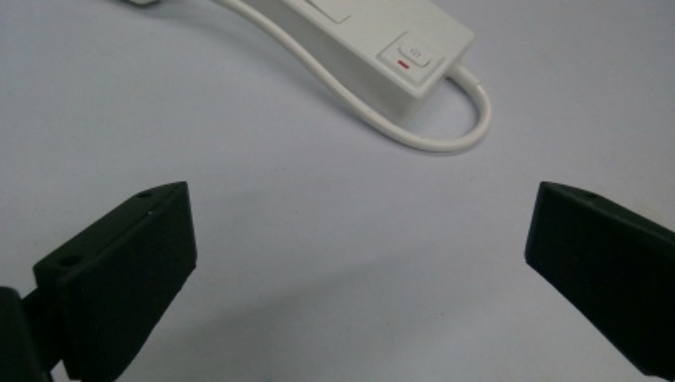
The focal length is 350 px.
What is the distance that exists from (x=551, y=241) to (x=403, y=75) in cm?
12.4

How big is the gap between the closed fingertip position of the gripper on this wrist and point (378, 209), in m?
0.060

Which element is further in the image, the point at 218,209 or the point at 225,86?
the point at 225,86

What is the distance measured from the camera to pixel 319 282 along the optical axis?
5.76 inches

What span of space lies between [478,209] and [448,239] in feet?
0.095

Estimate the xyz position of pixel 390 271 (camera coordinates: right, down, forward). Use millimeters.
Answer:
(24, 36, 157)

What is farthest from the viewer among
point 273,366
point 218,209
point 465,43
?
point 465,43

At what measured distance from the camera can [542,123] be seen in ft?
0.776

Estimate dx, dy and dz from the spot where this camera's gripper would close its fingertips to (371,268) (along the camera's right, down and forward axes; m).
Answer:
(0.005, 0.033, 0.044)

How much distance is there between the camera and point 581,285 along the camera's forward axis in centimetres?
7.8

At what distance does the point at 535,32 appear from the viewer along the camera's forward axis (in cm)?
29.3

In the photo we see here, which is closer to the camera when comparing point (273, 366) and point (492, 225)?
point (273, 366)

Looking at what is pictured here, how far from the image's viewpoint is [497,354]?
0.499 ft

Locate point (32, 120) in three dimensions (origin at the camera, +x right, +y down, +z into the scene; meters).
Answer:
(-0.131, -0.031, 0.147)

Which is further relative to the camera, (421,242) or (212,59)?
(212,59)

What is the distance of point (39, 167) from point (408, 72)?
173 mm

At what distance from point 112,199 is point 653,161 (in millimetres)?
343

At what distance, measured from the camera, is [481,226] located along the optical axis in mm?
182

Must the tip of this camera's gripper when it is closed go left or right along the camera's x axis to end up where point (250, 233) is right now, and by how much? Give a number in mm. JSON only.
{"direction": "left", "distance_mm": 47}

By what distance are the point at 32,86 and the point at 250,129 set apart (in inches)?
3.81

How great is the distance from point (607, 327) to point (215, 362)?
118 mm

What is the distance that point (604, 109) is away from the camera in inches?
10.47

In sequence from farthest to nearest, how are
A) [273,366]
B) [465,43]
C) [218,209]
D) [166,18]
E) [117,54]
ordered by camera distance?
[465,43] → [166,18] → [117,54] → [218,209] → [273,366]

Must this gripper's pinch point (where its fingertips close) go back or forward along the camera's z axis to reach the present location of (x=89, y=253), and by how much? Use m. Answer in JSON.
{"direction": "back", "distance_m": 0.052}

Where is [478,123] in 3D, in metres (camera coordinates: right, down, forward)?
(0.086, -0.042, 0.212)

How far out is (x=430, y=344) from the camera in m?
0.146

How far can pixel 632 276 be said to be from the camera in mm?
68
